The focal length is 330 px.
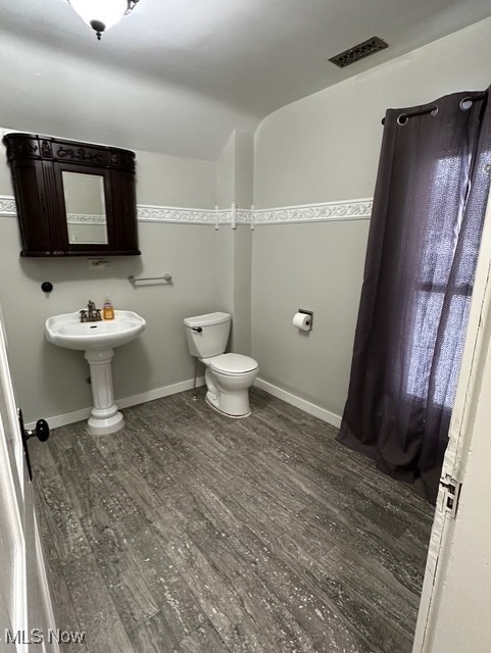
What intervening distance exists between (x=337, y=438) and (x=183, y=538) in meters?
1.21

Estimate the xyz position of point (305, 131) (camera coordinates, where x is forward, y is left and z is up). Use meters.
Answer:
(2.33, -0.42, 1.38)

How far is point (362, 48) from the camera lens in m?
1.72

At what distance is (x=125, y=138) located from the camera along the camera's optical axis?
7.52 ft

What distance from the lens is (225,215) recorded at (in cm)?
282

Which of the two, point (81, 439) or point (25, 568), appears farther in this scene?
point (81, 439)

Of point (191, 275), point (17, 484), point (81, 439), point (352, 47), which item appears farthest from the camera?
point (191, 275)

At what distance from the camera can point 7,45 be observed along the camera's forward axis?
165 centimetres

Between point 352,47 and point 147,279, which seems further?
point 147,279

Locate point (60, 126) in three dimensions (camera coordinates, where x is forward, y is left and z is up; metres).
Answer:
(2.05, 1.15, 1.24)

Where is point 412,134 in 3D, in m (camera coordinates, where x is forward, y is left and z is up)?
(1.69, -0.86, 0.98)

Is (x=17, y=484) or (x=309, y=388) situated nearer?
(x=17, y=484)

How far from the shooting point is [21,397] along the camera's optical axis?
2.29m

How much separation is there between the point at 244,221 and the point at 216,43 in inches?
49.6

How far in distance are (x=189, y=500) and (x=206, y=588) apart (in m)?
0.50

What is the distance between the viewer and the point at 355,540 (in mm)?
1569

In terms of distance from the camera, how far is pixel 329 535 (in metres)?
1.59

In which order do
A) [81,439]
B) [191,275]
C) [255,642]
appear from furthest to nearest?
1. [191,275]
2. [81,439]
3. [255,642]

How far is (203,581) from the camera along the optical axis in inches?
53.9

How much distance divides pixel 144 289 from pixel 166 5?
1.70 metres

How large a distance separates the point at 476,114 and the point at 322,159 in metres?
0.95

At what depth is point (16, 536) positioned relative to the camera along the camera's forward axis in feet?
1.47

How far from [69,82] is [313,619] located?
2873 millimetres
